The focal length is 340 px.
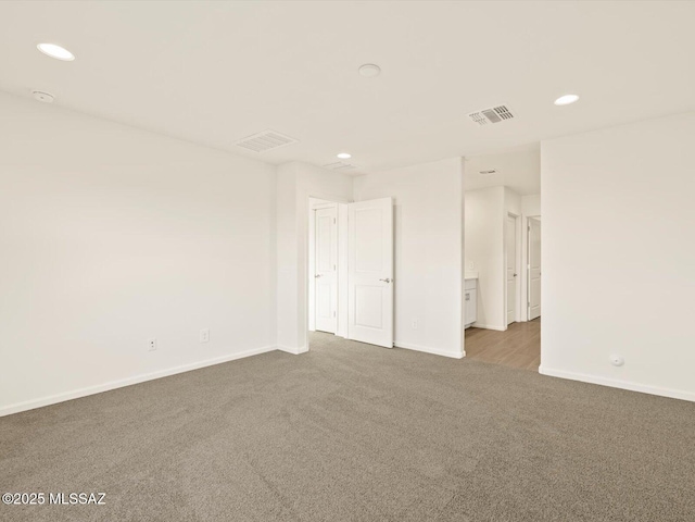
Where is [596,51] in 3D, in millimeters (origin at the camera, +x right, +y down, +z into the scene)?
(1543, -1294, 2119)

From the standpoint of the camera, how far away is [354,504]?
1.71 m

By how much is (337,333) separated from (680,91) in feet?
15.4

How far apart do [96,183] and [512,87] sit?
143 inches

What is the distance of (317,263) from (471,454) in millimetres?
4148

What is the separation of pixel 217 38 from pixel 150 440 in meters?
2.61

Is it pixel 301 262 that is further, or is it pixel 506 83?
pixel 301 262

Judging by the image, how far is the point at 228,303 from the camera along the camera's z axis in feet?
13.8

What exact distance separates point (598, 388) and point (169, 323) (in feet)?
14.3

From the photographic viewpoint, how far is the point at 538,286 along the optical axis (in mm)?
7320

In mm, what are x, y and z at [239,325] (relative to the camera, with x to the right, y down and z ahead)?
(-1366, 817, 4328)

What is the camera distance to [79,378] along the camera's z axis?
3.05 meters

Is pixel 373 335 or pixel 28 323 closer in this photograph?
pixel 28 323

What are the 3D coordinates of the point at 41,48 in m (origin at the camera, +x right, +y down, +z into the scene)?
(-1.89, -1.31, 2.12)

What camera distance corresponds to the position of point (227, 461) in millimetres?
2076

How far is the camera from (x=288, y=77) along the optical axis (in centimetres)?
245

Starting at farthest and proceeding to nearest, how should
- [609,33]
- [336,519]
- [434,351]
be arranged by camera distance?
[434,351], [609,33], [336,519]

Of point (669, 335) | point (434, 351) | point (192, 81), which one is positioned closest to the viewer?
point (192, 81)

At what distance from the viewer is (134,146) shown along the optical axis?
11.1 ft

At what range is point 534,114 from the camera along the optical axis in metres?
3.03

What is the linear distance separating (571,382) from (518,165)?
2.91 meters

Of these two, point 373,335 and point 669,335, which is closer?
point 669,335

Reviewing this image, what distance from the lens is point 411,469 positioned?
1.98 meters
